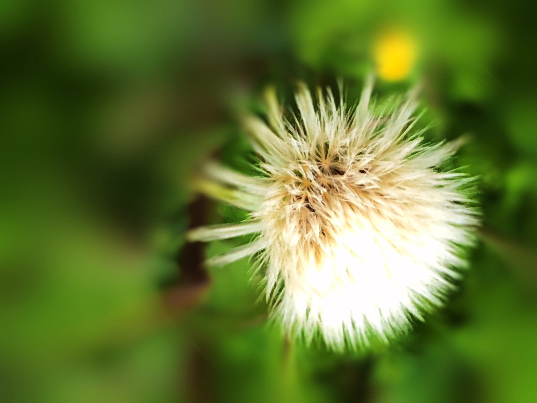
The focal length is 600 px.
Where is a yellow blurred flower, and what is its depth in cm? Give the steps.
Pixel: (395, 55)
Edges: (391, 80), (397, 30)
Size in the image = √((397 - 391)² + (80 - 30)²) = 50 px
True size ≈ 1.1 cm
Depth = focal length · true size / size in the image = 600 · 1.1 / 50 = 13.2 cm
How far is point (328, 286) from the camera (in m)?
0.094
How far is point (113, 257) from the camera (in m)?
0.138
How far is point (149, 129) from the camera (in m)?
0.139
